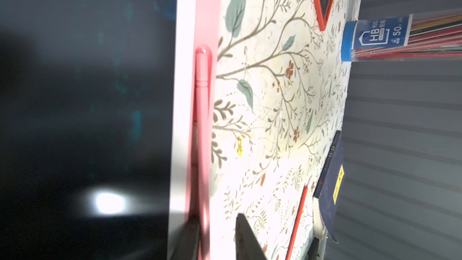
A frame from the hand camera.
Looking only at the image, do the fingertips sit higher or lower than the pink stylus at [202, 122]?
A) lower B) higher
A) lower
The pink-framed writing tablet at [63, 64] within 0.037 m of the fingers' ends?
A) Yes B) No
B) No
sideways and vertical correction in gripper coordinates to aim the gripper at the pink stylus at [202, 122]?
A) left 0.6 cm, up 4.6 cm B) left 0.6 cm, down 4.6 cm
A) left 0.6 cm, up 4.6 cm
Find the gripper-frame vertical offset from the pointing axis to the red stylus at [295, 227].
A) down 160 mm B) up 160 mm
A) down 160 mm
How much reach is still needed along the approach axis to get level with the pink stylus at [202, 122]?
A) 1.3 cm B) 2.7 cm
A) 1.3 cm
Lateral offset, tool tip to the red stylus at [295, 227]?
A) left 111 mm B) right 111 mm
B) right 111 mm
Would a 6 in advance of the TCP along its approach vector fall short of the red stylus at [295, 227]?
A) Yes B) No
B) No
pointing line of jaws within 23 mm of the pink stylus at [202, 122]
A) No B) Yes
A) No
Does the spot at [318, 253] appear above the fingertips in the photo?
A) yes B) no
B) no
